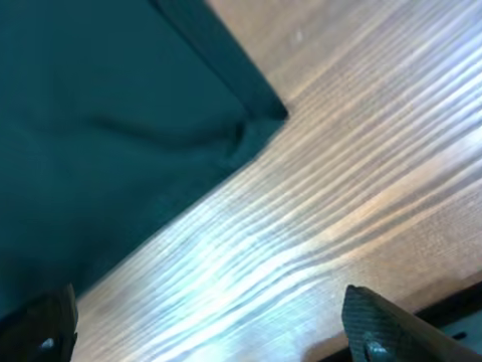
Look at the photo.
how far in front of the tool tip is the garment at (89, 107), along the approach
200 millimeters
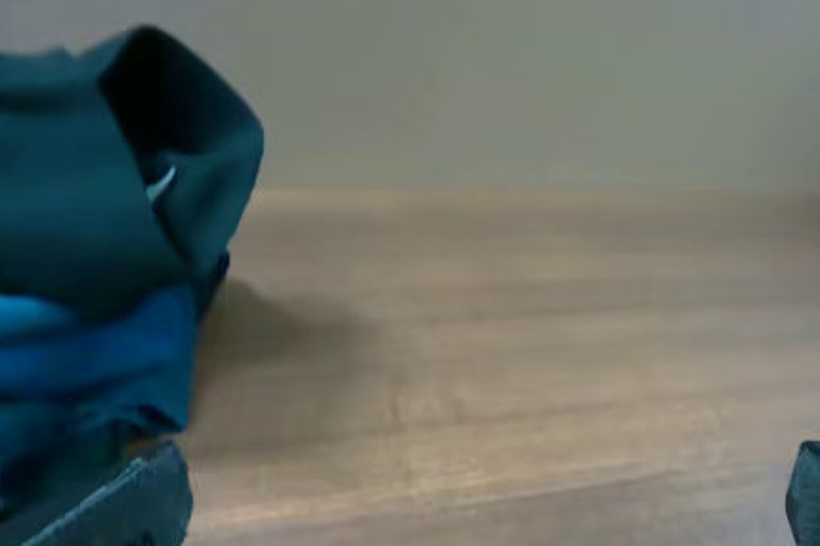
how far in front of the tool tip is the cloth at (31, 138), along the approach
182 millimeters
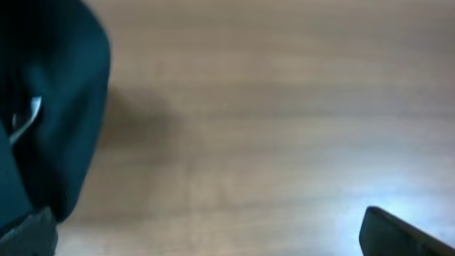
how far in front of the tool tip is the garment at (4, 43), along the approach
117 millimeters
